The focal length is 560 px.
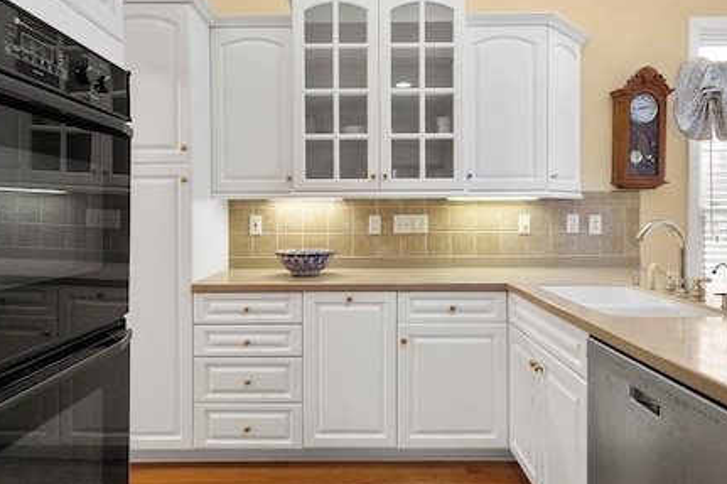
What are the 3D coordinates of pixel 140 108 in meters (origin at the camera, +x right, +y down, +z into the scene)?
(-1.03, -0.62, 2.52)

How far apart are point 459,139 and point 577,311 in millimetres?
1255

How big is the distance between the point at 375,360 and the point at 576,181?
1.47m

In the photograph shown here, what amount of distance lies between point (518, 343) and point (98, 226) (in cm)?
185

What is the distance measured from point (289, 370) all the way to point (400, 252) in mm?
957

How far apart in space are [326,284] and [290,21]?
1.36m

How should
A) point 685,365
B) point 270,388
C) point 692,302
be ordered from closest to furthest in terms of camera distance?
point 685,365 → point 692,302 → point 270,388

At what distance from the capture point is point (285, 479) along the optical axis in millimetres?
2537

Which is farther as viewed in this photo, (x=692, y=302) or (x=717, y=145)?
(x=717, y=145)

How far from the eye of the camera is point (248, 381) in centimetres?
262

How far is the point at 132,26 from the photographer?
8.18 ft

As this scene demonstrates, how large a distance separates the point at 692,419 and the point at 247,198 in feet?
7.33

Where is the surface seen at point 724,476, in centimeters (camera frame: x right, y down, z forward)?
(66, 42, 105)

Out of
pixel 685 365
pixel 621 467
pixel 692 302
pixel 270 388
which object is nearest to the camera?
pixel 685 365

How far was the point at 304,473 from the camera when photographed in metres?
2.60

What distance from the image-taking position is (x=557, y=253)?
3178 mm

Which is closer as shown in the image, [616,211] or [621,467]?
[621,467]

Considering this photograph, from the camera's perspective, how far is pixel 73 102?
106cm

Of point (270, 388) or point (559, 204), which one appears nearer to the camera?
point (270, 388)

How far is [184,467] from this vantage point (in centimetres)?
266

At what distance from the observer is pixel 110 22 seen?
133cm

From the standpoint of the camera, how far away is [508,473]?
2582 mm

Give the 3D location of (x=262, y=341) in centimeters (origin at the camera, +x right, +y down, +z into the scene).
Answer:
(-47, 46, 261)
